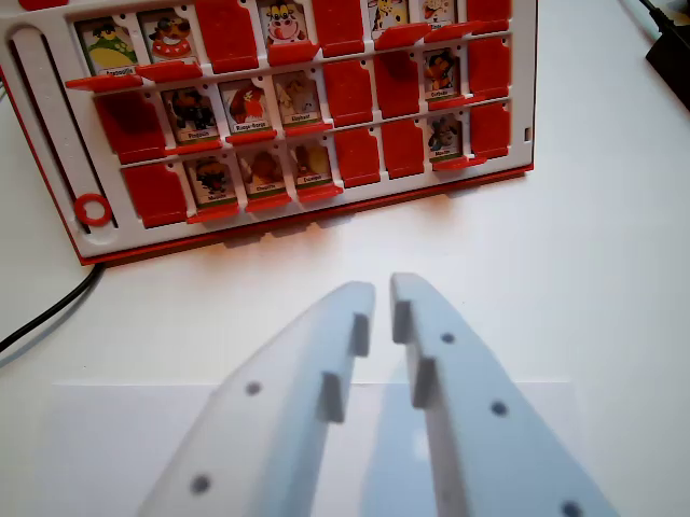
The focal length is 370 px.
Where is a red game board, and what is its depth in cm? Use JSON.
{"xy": [357, 151], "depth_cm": 24.2}
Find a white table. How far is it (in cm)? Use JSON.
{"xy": [581, 215], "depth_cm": 26.3}
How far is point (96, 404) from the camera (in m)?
0.202
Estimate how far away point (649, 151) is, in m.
0.290
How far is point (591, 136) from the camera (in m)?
0.295
